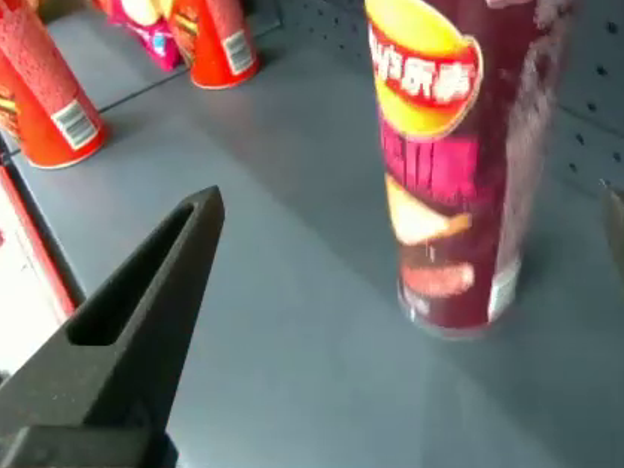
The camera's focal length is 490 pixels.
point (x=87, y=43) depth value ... 585 mm
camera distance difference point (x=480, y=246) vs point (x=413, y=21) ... 68 mm
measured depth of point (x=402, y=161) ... 181 mm
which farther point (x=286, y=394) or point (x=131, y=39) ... Point (x=131, y=39)
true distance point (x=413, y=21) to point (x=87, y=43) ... 554 mm
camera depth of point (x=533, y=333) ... 253 mm
